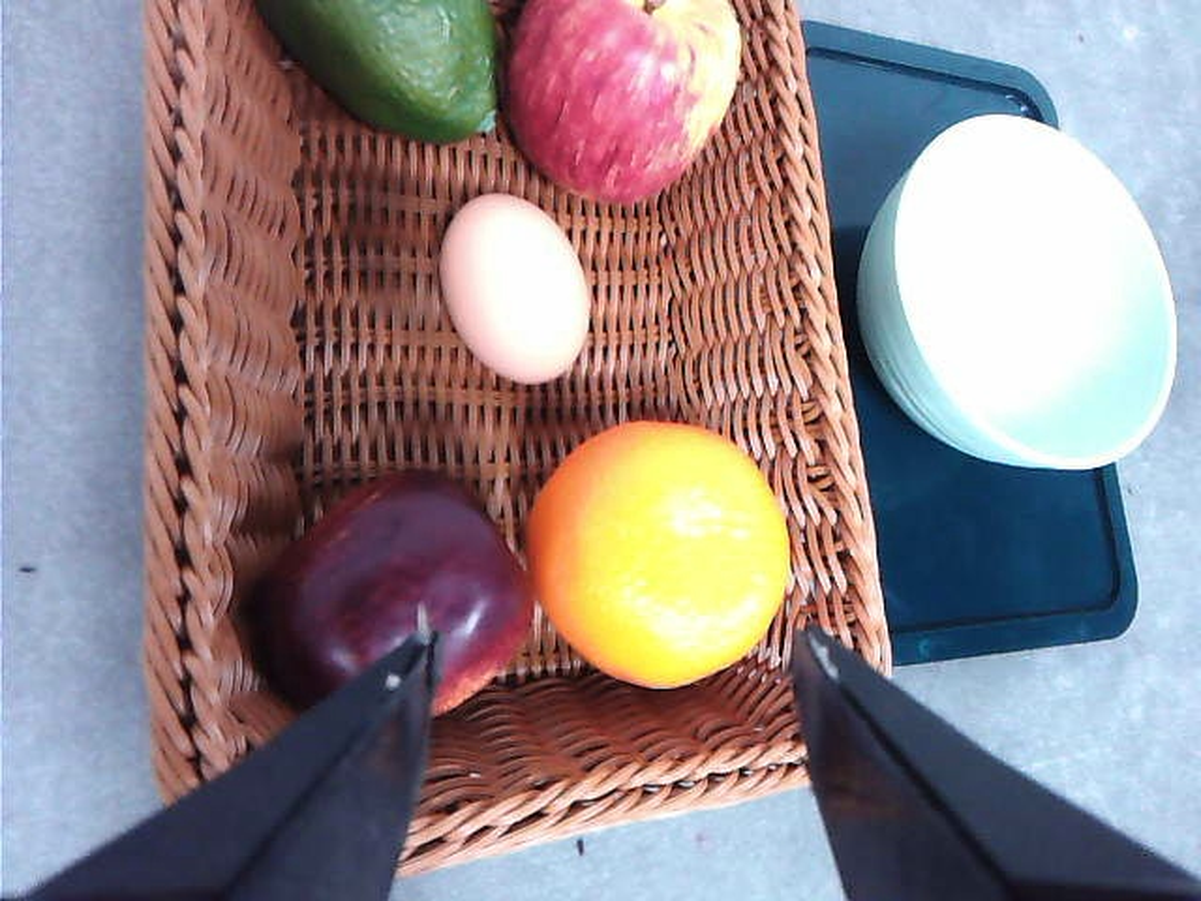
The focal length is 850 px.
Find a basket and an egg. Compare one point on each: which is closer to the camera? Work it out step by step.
Basket: at (205, 336), depth ≈ 20.2 cm
Egg: at (516, 288), depth ≈ 25.0 cm
Compare the depths: 20.2 < 25.0
Closer: basket
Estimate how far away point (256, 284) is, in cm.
23.5
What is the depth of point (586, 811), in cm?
21.5
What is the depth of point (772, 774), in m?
0.237
